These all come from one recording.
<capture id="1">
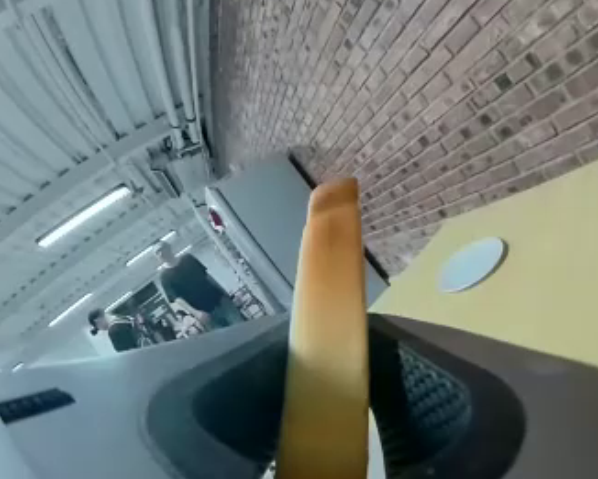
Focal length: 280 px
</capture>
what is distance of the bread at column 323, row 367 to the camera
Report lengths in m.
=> Around 0.09 m.
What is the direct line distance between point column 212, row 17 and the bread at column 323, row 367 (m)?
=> Around 2.25 m.
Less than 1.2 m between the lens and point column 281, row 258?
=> No.
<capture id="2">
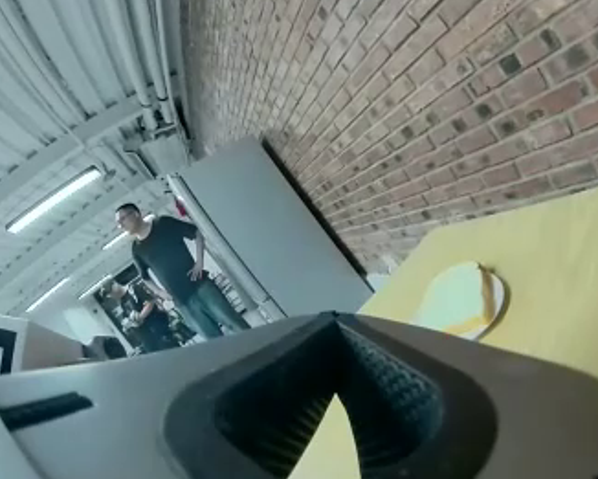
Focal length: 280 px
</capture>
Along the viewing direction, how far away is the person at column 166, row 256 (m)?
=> Around 2.19 m.
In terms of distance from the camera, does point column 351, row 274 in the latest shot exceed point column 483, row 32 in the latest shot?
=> Yes.
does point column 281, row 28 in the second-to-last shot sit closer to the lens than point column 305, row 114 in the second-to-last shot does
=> Yes.
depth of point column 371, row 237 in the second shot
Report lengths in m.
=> Around 1.46 m.
